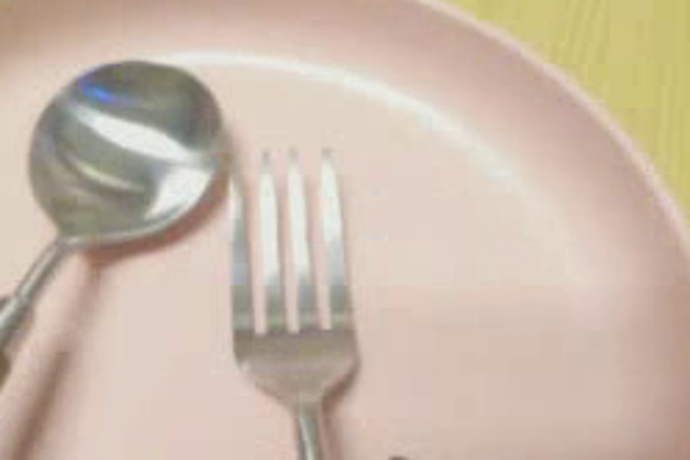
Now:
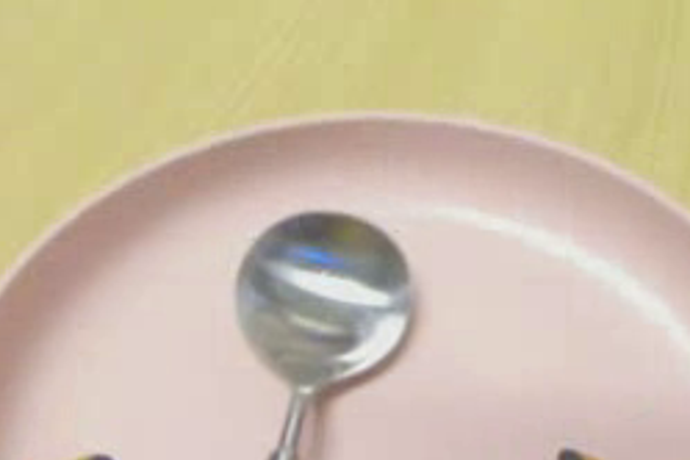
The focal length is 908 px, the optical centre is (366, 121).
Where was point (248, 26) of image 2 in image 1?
out of view
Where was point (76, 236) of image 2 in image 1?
out of view
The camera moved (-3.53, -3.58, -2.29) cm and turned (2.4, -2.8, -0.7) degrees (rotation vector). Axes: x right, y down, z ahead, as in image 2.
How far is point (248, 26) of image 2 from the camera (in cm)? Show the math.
Match in image 1: out of view, so can't triangulate
Depth ≈ 33.3 cm
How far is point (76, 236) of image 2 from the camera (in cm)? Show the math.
Match in image 1: out of view, so can't triangulate
Depth ≈ 21.5 cm
